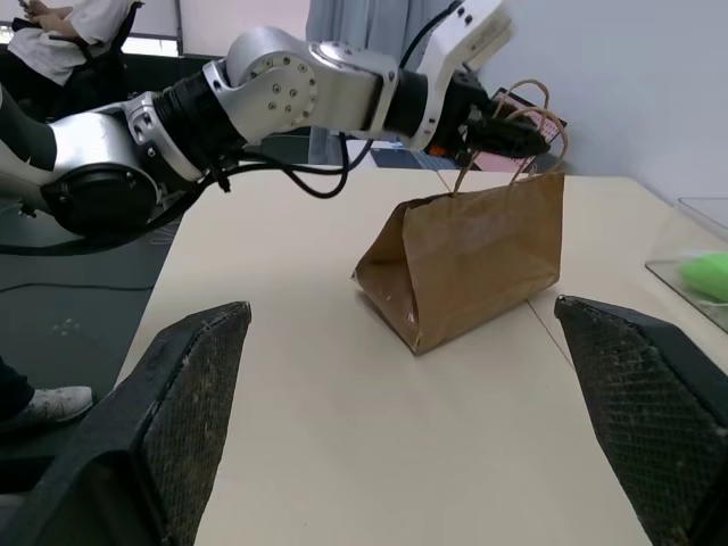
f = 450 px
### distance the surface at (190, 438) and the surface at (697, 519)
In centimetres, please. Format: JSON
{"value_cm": 7.4}

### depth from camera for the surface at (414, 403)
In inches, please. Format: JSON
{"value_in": 13.9}

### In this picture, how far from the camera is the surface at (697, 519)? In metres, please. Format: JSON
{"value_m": 0.061}

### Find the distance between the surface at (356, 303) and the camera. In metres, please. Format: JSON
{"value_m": 0.449}

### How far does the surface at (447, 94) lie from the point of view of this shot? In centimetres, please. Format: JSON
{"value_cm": 32.6}

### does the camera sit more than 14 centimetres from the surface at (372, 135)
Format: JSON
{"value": true}

